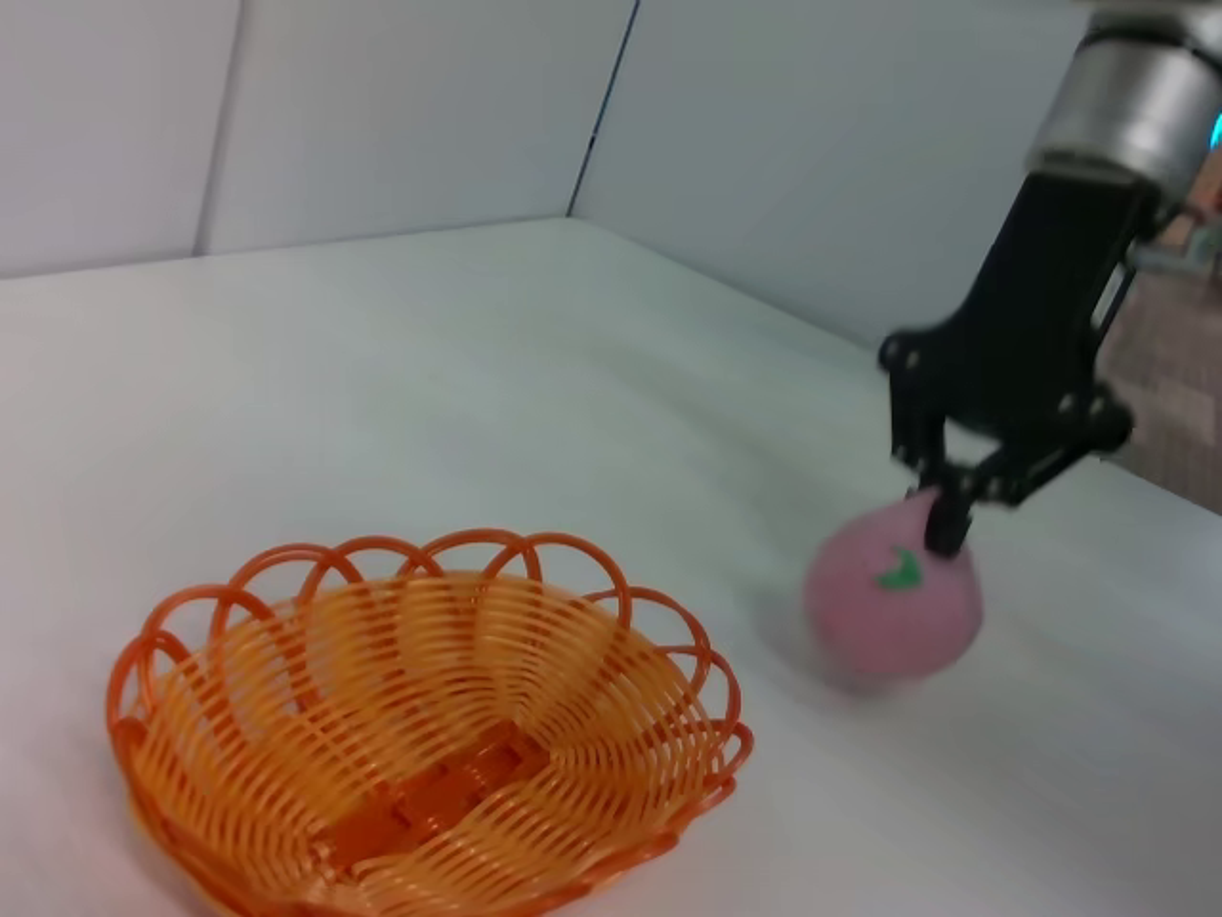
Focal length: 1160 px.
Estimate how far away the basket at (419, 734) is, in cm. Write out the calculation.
Physical size ≈ 15.6 cm
Edges: (107, 724), (741, 724)
Size in pixels = 741 − 107 = 634 px
Depth = focal length × physical size ÷ size in pixels = 1160 × 15.6 ÷ 634 = 28.5 cm
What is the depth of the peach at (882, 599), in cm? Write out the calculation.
Physical size ≈ 5.9 cm
Edges: (808, 629), (973, 563)
Size in pixels = √((973 − 808)² + (629 − 563)²) = 178 px
Depth = focal length × physical size ÷ size in pixels = 1160 × 5.9 ÷ 178 = 38.4 cm
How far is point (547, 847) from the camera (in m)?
0.287
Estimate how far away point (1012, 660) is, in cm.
48.2
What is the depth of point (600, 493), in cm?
48.9
